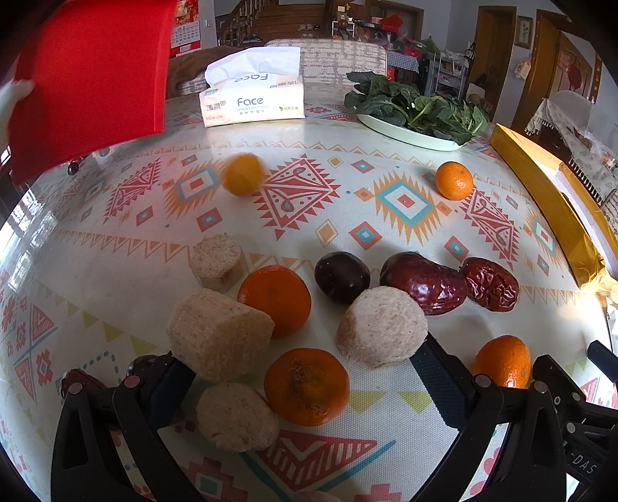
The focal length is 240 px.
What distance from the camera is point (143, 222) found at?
0.541ft

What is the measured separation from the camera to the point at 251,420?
0.220 feet

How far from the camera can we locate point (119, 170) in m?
0.229

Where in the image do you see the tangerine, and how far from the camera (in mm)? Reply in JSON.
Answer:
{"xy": [307, 386], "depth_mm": 78}

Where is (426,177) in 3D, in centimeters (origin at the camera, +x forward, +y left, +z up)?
(20.1, -11.6, 8.0)

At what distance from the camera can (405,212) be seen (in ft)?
0.555

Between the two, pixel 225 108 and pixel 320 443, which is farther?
pixel 225 108

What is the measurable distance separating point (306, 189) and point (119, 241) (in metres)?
0.165

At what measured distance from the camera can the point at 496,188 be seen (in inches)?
8.02

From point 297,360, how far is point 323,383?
0.52 inches

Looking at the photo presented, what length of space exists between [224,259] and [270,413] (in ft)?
0.263

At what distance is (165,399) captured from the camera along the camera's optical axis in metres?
0.064

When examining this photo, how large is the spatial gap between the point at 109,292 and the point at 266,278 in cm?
12.8

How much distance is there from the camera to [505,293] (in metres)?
0.101

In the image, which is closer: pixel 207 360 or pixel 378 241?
pixel 207 360

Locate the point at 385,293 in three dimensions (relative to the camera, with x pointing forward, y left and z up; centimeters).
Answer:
(9.4, -3.2, -1.4)

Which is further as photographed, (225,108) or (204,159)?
(225,108)

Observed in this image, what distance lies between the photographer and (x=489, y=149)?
276 mm
